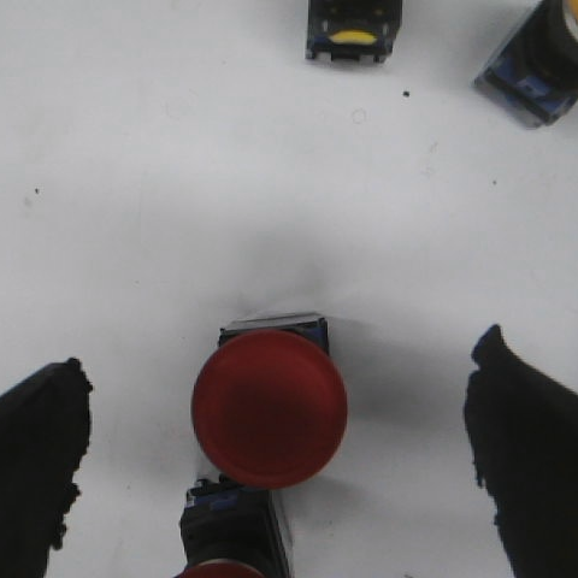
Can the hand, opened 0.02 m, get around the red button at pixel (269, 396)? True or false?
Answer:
False.
